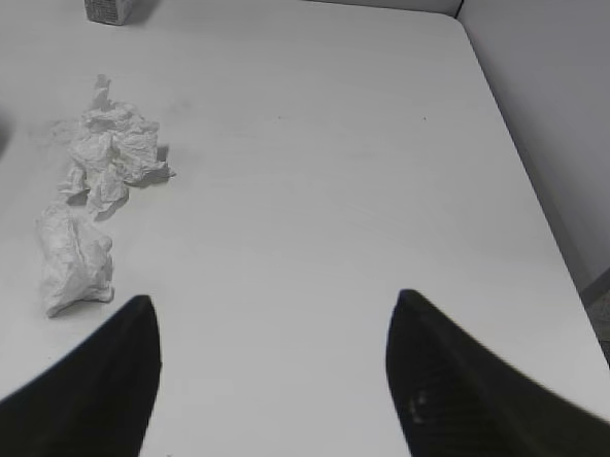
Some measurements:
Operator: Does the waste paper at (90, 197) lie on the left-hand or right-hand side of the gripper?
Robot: Left.
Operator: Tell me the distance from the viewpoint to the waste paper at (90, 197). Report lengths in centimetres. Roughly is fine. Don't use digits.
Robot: Forty-one centimetres.
